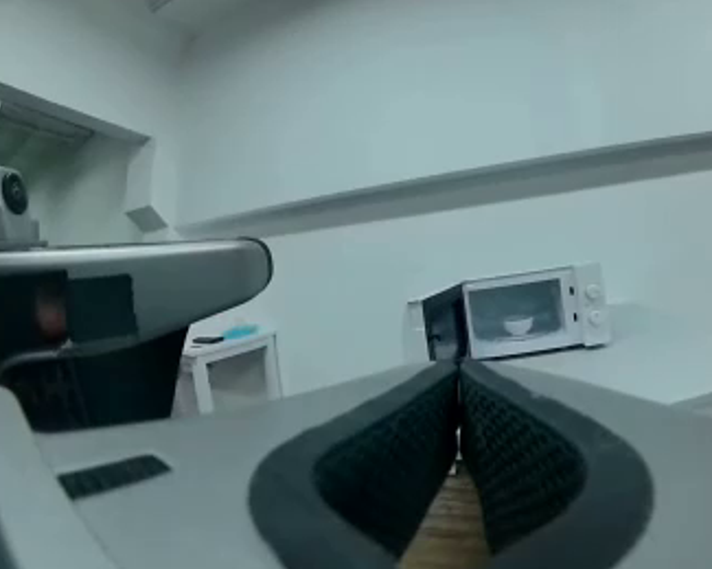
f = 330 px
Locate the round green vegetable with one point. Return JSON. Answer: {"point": null}
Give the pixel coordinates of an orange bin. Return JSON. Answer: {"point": null}
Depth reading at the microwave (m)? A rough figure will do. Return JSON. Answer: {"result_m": 0.90}
